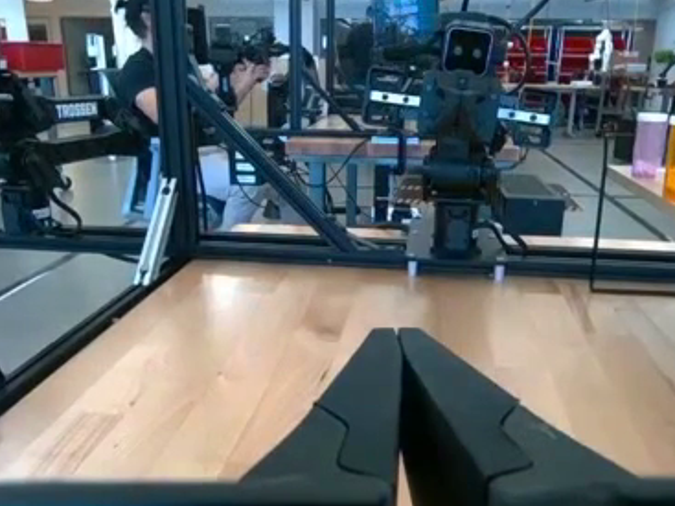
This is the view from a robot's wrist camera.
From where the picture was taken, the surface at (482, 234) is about 82 centimeters away.
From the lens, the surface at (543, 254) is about 79 centimeters away.
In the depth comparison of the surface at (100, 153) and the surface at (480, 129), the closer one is the surface at (480, 129).
